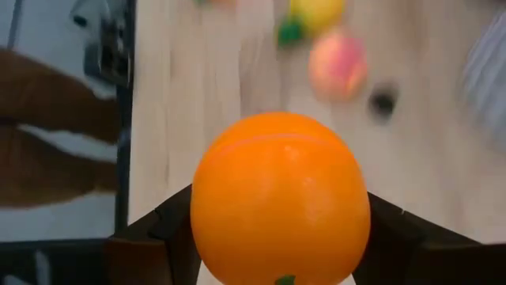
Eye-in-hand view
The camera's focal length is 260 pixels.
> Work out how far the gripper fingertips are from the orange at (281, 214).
Around 1.9 inches.
